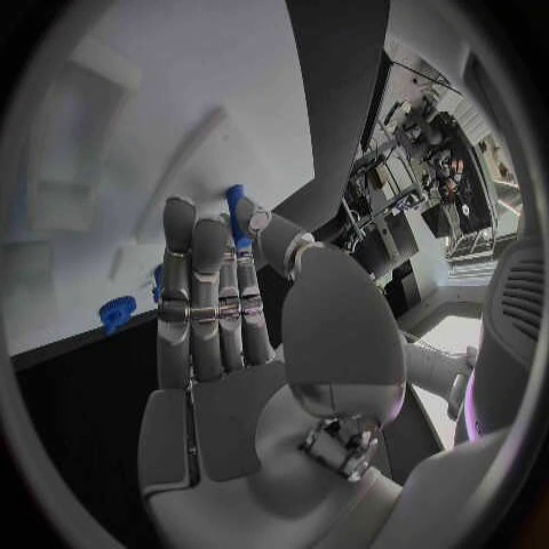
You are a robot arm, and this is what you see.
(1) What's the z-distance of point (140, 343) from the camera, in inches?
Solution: The depth is 21.1 inches.
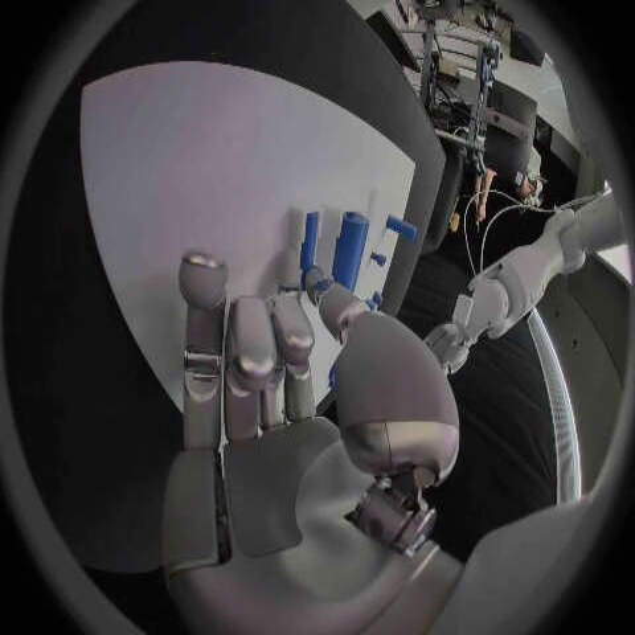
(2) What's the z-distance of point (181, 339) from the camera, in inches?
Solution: The depth is 3.6 inches.
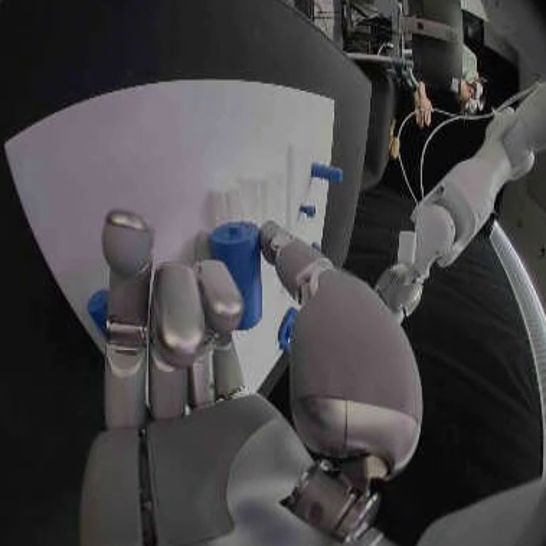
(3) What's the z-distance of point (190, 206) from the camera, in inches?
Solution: The depth is 5.0 inches.
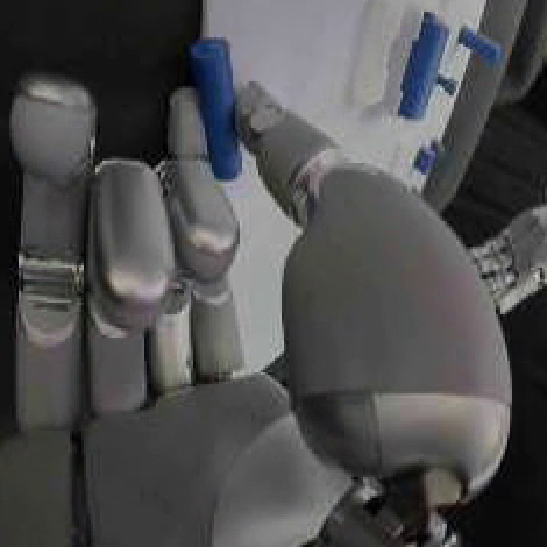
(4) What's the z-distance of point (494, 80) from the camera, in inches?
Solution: The depth is 20.6 inches.
